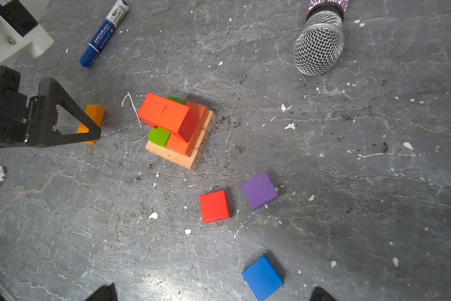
(1) Project the centers of the glitter-handled microphone and the red cube @ (213, 202) onto the image's horizontal axis. Which end of the resulting interval, left or right, comes from the glitter-handled microphone?
A: right B: left
Solution: A
(2) If a sheet were pulled sideways across the picture so it covered the red cube @ (213, 202) before the glitter-handled microphone, which side would it come from, right or left?
A: right B: left
Solution: B
(3) If you push the purple cube @ (260, 193) sideways from its right side, as seen from the camera, does it move toward the gripper or away from the gripper?
A: toward the gripper B: away from the gripper
Solution: A
